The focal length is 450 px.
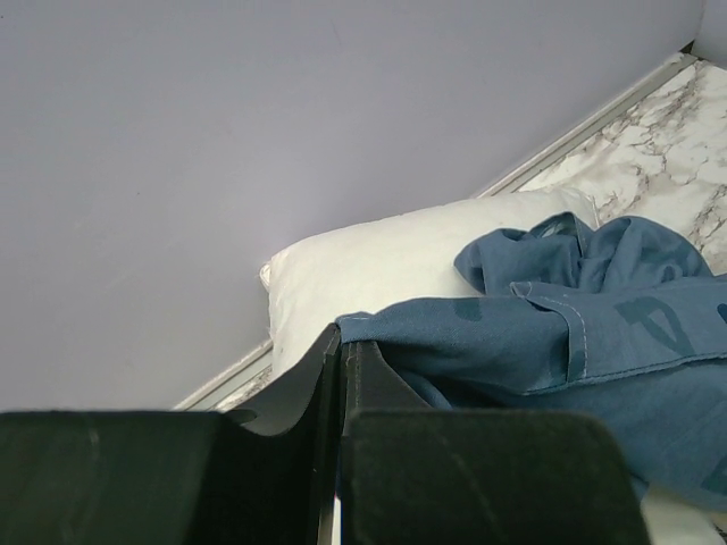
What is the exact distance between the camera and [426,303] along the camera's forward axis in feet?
0.485

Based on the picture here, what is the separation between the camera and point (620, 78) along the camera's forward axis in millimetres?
679

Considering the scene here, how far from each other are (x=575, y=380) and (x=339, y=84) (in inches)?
16.04

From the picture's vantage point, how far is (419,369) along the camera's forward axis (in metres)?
0.138

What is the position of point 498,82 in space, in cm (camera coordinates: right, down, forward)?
(16.8, -25.3, 57.0)

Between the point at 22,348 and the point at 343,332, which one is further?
the point at 22,348

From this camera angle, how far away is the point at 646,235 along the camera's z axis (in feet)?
0.935

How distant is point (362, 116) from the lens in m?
0.508

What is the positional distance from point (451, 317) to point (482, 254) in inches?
7.11

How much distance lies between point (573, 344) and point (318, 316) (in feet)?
0.859

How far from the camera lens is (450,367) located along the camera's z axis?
0.139m

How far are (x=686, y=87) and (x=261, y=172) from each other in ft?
2.088

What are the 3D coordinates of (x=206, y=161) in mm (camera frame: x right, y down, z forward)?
(-165, -119, 452)

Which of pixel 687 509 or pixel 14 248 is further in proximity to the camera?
pixel 14 248

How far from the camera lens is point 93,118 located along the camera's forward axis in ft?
1.250

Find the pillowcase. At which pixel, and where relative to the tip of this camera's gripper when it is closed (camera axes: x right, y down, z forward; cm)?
(523, 342), offset (5.8, 0.2, -0.3)

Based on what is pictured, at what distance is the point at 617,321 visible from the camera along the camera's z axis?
0.175 m

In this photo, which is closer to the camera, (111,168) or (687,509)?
(687,509)
